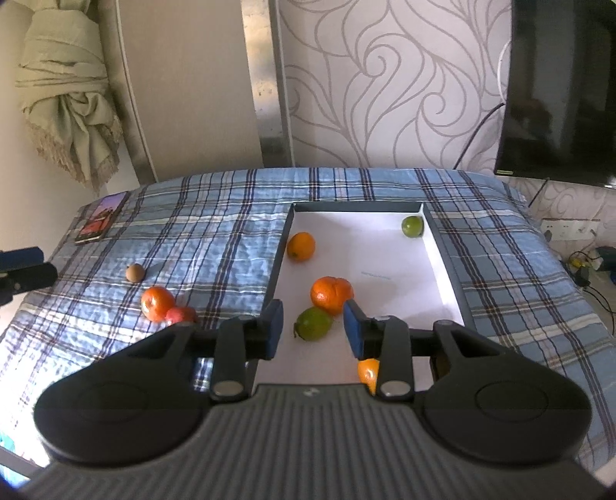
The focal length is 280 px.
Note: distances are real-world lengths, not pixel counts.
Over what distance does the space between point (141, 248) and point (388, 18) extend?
1.970ft

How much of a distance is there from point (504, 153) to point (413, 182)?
25.1 cm

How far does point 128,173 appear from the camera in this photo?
59.4cm

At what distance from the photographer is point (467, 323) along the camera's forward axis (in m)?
0.203

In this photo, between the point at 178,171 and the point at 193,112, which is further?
the point at 178,171

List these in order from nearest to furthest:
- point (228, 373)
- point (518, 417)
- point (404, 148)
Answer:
1. point (518, 417)
2. point (228, 373)
3. point (404, 148)

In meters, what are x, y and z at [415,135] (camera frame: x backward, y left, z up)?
(-0.573, -0.225, 0.220)

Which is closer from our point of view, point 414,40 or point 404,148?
point 414,40

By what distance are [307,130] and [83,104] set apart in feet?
1.659

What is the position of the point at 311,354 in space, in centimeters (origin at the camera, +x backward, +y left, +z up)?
(-23.3, 0.1, -10.3)

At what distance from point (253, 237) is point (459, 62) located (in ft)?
1.753

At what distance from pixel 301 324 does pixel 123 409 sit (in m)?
0.201

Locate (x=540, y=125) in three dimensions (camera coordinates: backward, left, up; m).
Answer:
(-0.429, -0.484, 0.235)

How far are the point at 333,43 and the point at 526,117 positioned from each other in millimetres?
419

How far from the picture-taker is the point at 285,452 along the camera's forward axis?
0.126 ft

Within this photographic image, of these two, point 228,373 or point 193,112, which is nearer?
point 228,373

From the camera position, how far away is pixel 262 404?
51 millimetres

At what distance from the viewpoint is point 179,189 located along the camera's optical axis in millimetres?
477

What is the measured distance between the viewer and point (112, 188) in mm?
613

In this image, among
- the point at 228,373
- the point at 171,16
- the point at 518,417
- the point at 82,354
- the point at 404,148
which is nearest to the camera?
the point at 518,417

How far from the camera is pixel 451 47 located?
0.438m

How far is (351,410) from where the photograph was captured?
0.162 ft

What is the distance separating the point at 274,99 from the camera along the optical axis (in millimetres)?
490
